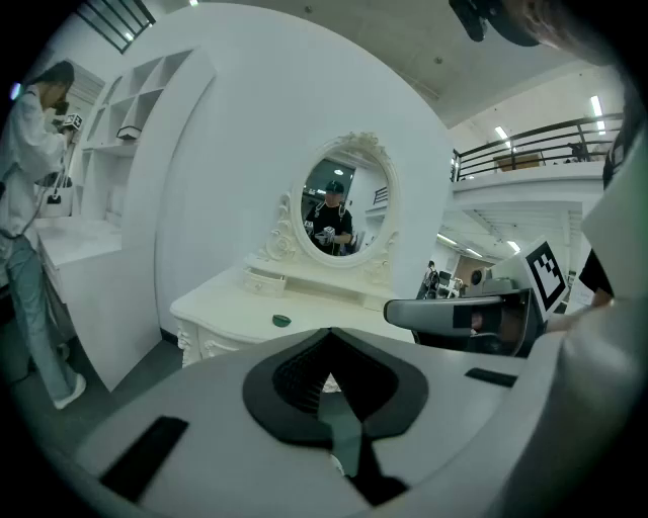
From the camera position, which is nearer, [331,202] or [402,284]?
[331,202]

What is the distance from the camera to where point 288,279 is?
2.297 feet

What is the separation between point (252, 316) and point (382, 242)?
2.242 feet

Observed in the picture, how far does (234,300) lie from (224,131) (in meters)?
0.876

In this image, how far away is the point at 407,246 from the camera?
0.834 m

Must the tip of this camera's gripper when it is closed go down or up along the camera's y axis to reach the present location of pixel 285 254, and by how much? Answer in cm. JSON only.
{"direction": "up", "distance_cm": 6.1}

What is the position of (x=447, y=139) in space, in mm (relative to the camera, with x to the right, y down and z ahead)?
(874, -839, 753)

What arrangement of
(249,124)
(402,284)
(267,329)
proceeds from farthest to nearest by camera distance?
(402,284), (249,124), (267,329)

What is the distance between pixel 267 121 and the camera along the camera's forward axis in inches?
24.45

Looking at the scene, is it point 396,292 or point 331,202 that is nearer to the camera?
point 331,202

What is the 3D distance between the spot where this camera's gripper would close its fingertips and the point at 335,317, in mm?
480

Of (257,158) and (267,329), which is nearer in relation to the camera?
(267,329)

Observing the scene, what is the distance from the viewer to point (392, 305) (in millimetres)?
132

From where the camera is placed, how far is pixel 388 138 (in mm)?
692

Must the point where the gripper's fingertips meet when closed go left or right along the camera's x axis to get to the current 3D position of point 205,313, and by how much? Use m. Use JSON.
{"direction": "left", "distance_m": 0.344}

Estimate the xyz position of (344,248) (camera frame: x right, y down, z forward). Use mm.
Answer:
(106, -41, 797)

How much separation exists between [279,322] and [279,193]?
574mm

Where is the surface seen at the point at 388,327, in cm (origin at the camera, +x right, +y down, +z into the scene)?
(25.8, 29.0, 56.3)

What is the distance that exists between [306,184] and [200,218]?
0.584 meters

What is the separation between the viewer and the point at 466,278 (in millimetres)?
3509

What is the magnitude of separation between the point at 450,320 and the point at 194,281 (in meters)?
1.054

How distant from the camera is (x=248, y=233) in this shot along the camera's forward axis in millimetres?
711

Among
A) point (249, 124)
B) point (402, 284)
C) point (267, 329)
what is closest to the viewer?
point (267, 329)

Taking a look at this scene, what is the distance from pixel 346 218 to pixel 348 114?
0.576m

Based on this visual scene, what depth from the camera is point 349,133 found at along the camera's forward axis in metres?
0.630

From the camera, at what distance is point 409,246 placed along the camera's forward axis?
2.747 ft

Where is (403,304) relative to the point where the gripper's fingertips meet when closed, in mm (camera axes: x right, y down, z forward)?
(62, -10, 15)
